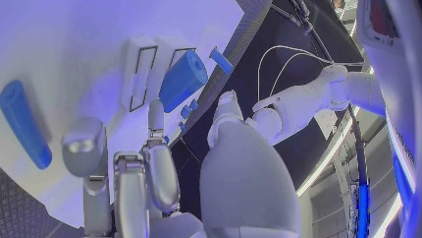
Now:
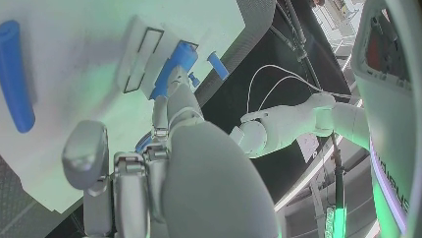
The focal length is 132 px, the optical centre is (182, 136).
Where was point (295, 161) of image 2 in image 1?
[316, 140]
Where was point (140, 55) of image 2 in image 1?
[139, 74]
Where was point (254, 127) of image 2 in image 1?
[267, 114]
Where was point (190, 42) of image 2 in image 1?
[187, 48]
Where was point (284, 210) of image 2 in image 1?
[308, 193]
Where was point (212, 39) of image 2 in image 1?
[211, 37]
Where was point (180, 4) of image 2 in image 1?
[170, 14]
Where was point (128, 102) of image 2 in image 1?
[135, 119]
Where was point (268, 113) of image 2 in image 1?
[280, 97]
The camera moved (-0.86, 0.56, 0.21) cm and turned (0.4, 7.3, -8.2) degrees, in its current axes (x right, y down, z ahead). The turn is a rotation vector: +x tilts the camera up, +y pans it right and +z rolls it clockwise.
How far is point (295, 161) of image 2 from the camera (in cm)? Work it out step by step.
Same point in image 1: (316, 140)
Lens distortion: too large to triangulate
Estimated depth ≈ 90.2 cm
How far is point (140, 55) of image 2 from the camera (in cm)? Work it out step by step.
Same point in image 1: (139, 74)
Lens distortion: too large to triangulate
Estimated depth ≈ 9.2 cm
